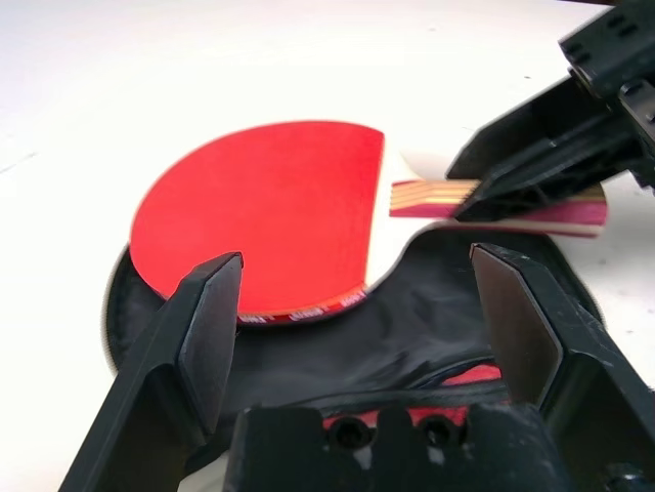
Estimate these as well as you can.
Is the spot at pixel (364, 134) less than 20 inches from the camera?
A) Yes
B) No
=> A
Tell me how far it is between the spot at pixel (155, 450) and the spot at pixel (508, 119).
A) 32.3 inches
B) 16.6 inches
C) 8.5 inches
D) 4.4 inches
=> C
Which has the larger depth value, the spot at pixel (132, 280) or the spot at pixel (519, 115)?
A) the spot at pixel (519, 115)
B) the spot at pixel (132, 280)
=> B
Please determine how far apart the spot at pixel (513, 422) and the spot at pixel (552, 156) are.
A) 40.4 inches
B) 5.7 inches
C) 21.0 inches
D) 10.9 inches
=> B
